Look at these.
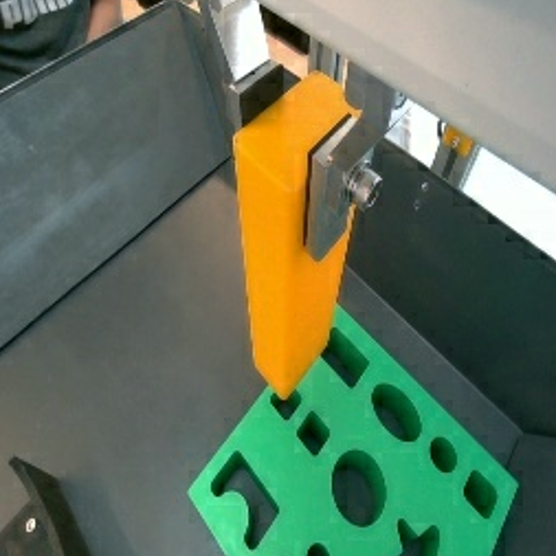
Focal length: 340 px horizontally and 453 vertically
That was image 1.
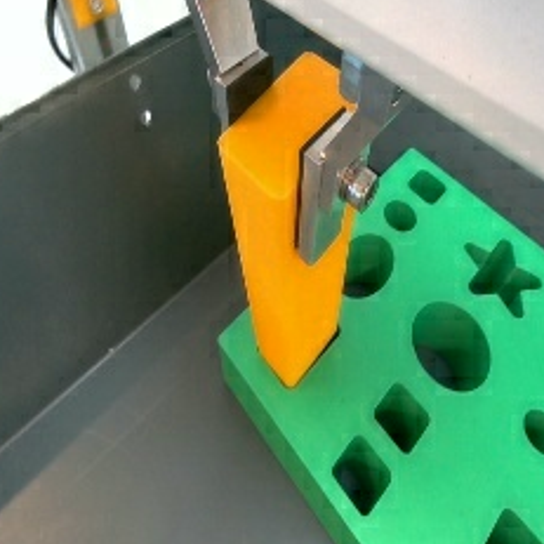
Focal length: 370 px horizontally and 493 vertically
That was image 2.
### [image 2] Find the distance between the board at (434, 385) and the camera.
9.5 in

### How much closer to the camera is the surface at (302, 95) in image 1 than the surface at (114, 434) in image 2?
5.4 in

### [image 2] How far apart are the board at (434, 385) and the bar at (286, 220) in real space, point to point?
6.7 in

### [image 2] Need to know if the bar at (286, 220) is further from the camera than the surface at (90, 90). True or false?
False

